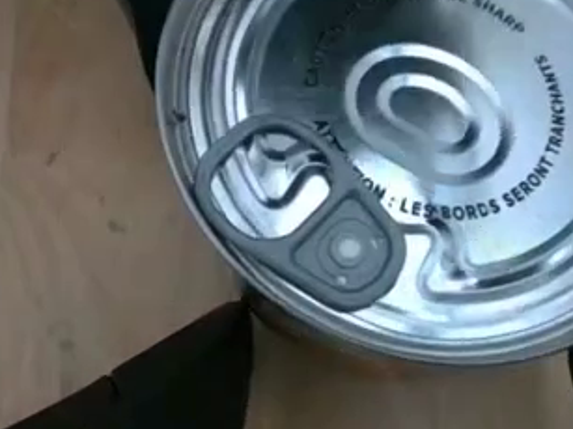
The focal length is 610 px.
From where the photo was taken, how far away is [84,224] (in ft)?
0.431

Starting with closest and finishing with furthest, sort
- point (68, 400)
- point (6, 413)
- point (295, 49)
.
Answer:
point (68, 400) < point (295, 49) < point (6, 413)

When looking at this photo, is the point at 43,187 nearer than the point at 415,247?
No

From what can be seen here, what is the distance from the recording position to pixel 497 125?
0.289 feet

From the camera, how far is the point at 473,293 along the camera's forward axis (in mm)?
82

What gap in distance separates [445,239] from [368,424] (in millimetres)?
52

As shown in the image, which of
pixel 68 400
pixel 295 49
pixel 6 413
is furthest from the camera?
pixel 6 413

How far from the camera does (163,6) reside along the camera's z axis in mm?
117

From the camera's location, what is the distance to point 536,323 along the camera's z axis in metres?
0.080

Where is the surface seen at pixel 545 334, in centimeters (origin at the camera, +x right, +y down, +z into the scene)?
(3.6, 1.7, 8.0)

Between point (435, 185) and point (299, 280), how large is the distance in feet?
0.080

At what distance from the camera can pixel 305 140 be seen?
0.086 m

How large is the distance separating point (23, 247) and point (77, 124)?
29 millimetres

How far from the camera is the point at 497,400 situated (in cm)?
12.0

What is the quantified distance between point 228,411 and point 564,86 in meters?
0.071

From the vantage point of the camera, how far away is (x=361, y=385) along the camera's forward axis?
121mm

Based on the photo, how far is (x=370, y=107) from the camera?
3.54 inches

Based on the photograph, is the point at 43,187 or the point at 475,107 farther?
the point at 43,187

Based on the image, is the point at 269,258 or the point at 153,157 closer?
the point at 269,258

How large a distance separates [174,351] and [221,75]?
4.0cm

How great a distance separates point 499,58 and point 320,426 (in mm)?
76

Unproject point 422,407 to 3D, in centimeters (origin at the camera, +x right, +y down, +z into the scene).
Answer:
(2.8, 3.9, 12.0)

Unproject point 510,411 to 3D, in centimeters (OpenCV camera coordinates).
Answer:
(4.6, 4.0, 11.9)
